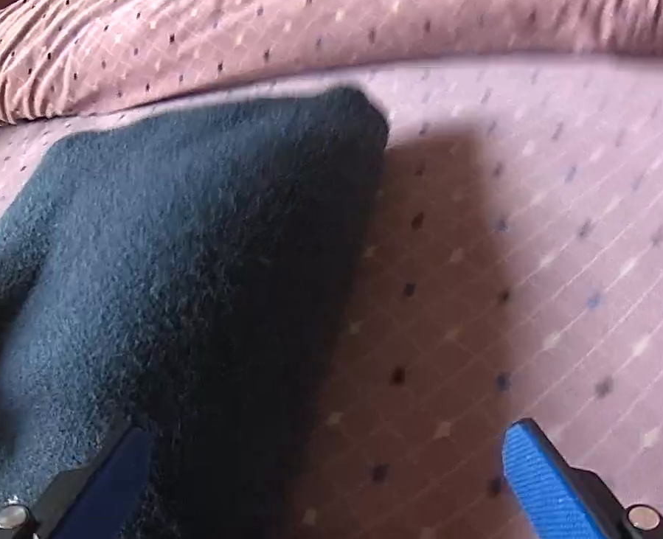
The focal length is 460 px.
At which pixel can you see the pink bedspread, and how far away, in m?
[619,265], 0.227 m

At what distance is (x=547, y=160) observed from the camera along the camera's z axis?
29.0 cm

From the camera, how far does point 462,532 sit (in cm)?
16.4

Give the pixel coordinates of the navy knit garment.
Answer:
(177, 280)

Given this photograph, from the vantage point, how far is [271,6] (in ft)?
1.319

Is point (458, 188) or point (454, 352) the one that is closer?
point (454, 352)

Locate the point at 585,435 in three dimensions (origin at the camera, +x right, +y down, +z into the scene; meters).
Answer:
(0.118, 0.075, 0.177)

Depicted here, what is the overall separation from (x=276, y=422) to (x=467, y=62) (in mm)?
381

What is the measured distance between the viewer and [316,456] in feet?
0.658

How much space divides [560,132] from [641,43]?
203 millimetres

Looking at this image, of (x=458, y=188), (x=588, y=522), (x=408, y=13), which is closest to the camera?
(x=588, y=522)

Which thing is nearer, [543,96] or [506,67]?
[543,96]

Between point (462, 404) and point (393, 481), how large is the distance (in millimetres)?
49

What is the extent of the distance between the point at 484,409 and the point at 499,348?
3.4 centimetres

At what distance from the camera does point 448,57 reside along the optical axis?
40.7cm

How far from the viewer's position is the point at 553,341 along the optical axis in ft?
0.689

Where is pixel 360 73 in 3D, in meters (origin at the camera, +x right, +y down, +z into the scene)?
(0.030, -0.195, 0.422)

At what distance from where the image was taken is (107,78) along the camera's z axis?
473mm

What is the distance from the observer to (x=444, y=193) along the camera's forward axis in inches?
11.36
